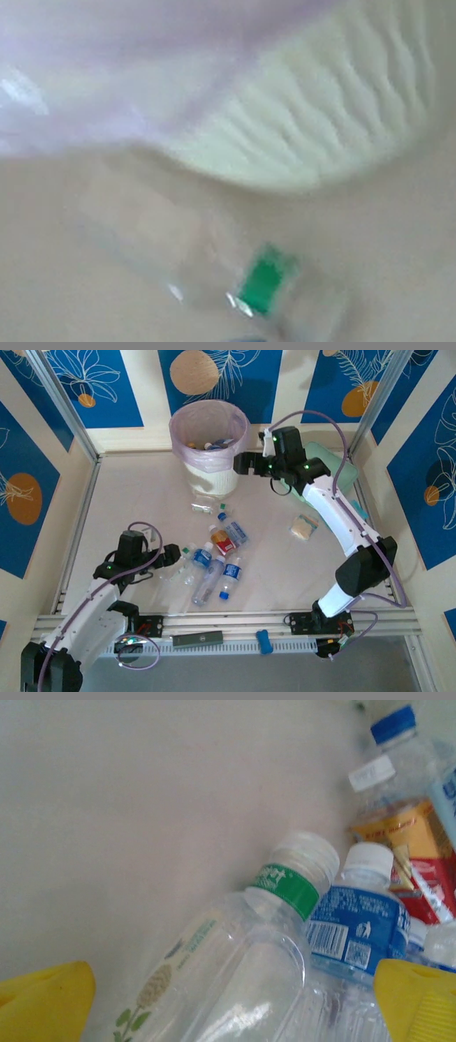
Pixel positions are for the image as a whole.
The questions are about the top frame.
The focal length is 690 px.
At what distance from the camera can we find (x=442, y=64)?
0.309 m

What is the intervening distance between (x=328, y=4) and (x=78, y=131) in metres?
0.077

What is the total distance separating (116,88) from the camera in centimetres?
17.5

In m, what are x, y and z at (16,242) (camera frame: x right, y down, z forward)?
(-0.144, 0.048, 0.472)

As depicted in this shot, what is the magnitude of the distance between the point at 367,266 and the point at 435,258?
35mm

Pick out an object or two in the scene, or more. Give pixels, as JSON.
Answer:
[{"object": "small clear bottle", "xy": [212, 256]}]

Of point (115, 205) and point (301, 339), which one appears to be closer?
point (301, 339)

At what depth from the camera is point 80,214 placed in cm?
39.5

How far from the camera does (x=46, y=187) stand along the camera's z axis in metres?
0.475

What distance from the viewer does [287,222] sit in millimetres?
406

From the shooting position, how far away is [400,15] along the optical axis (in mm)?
237

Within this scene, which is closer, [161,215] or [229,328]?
[161,215]

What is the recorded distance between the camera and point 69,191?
0.467m

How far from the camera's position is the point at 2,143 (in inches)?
7.82

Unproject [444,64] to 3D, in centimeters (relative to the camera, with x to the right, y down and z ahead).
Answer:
(9.6, -4.8, 31.2)

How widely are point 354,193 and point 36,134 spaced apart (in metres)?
0.239

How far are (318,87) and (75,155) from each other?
0.865 ft
